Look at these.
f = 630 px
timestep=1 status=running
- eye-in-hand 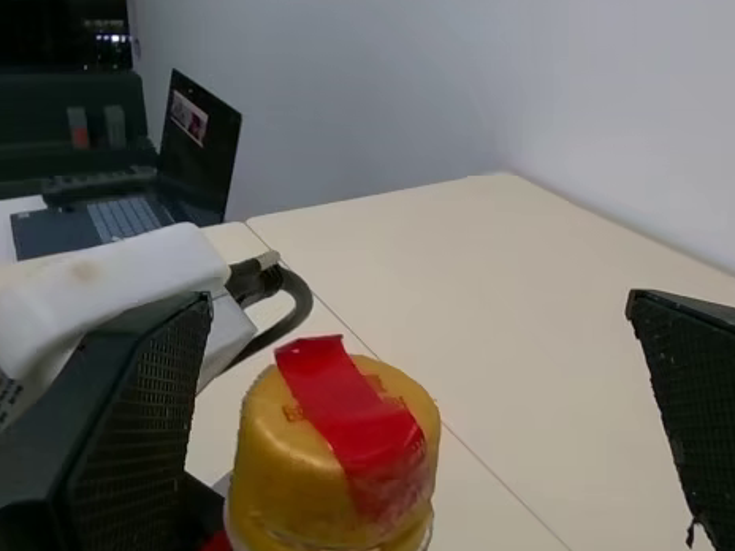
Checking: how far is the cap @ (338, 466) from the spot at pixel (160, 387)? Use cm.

About 2.4cm, straight-line.

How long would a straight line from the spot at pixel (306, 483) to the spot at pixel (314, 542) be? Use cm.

~0.9cm

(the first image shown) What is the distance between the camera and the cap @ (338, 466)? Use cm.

Depth: 7.9cm.

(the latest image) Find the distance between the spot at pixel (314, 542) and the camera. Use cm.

8.2cm from the camera.

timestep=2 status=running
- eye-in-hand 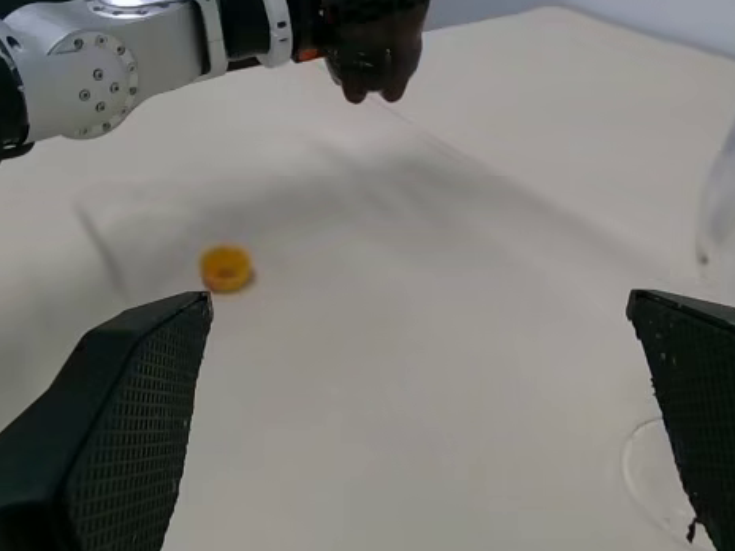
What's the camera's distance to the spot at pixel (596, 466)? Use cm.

Maybe 27.0cm.

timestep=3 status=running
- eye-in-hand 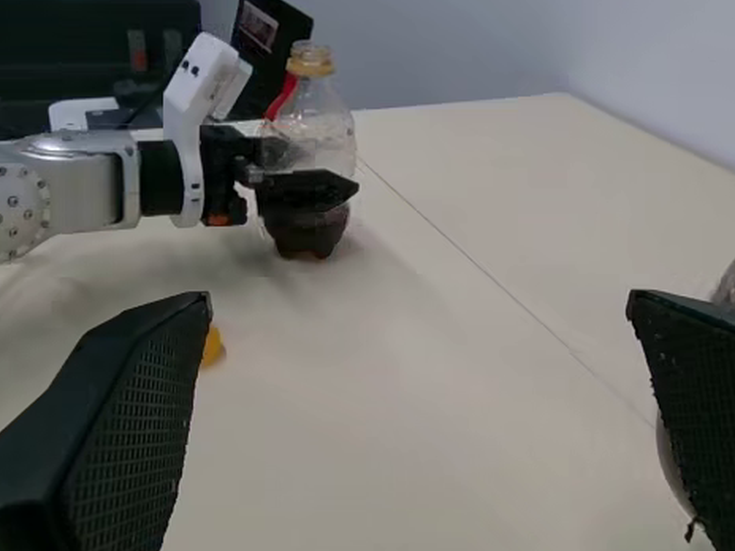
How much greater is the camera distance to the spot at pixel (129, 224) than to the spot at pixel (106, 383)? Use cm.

Just about 30.0cm.

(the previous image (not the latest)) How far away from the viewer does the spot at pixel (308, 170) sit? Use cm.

47.3cm from the camera.

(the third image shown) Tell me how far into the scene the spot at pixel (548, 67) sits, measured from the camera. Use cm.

Around 83.1cm.

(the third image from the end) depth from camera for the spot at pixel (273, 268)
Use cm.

I'd say 14.0cm.

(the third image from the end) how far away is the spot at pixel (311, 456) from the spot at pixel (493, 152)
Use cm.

Roughly 78.6cm in a straight line.

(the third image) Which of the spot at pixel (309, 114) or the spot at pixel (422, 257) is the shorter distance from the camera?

The spot at pixel (309, 114) is nearer.

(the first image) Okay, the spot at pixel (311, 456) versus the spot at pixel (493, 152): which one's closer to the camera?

Looks like the spot at pixel (311, 456).

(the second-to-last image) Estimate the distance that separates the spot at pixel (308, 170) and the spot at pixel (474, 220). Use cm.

Approximately 13.6cm.

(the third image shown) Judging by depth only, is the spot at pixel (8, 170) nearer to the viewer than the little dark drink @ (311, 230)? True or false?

True

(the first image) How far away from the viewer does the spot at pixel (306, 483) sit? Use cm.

The depth is 7.9cm.

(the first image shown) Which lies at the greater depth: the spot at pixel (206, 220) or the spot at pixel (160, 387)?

The spot at pixel (206, 220), by depth.

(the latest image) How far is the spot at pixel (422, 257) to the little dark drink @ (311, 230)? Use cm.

8.8cm or so.

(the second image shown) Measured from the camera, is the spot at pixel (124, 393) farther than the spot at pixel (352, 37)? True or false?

False

